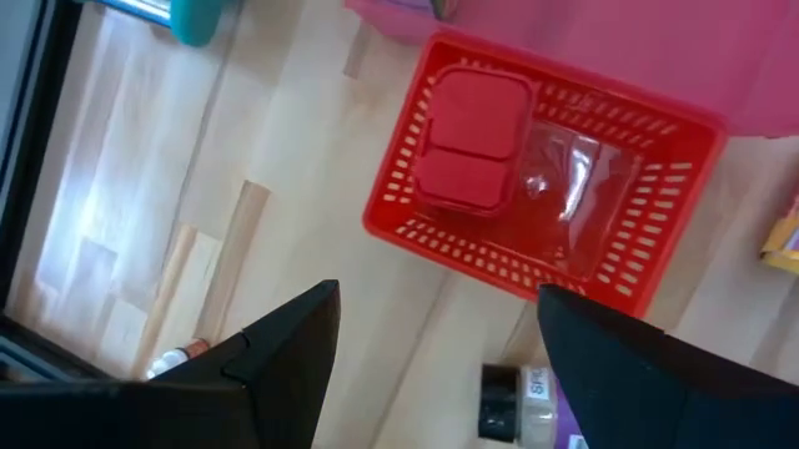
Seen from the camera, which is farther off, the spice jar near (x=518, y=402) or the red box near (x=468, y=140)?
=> Of the spice jar near (x=518, y=402) and the red box near (x=468, y=140), the more distant from the viewpoint is the spice jar.
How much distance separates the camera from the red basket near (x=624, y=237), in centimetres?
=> The red basket near (x=624, y=237) has a depth from the camera of 23.2 centimetres.
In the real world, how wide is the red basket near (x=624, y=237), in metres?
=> Width-wise, the red basket near (x=624, y=237) comes in at 0.149 metres.
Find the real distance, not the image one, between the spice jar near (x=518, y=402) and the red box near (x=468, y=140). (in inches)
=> As the crow flies, the spice jar near (x=518, y=402) to the red box near (x=468, y=140) is 5.9 inches.
